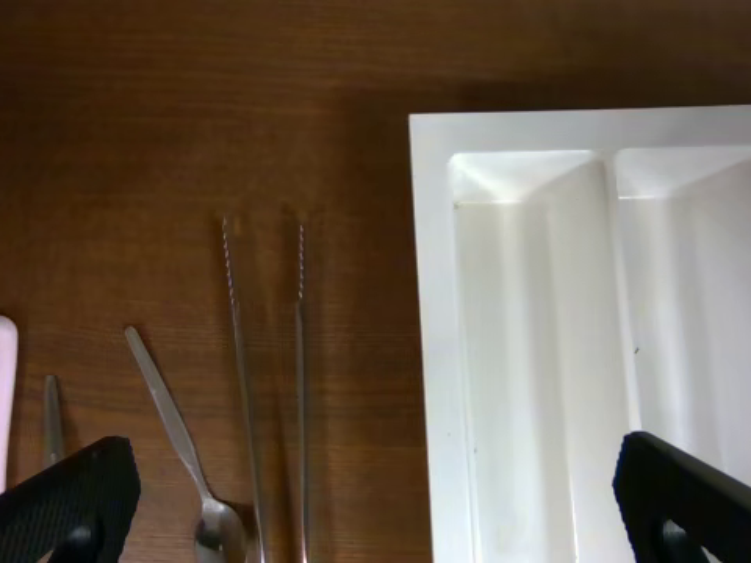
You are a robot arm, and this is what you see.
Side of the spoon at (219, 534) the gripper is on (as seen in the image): right
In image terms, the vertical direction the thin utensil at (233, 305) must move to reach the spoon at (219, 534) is down.
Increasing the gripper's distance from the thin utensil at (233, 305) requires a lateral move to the right.
